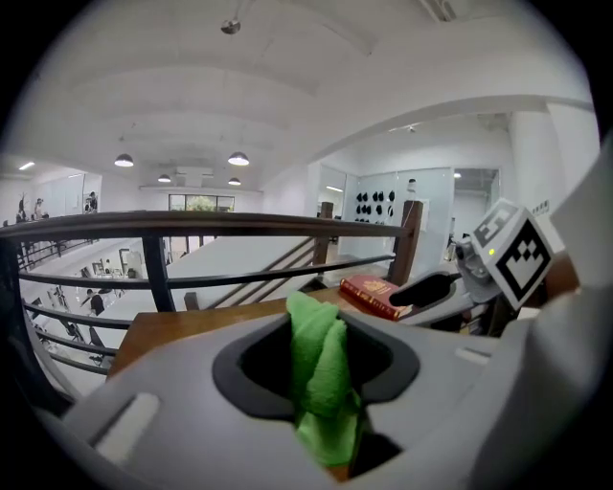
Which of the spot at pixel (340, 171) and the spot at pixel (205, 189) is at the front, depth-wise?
The spot at pixel (340, 171).
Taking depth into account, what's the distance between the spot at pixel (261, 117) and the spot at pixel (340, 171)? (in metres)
2.31 meters.
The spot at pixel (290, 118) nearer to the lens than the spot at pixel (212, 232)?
No.
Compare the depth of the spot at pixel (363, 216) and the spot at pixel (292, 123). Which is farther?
The spot at pixel (363, 216).
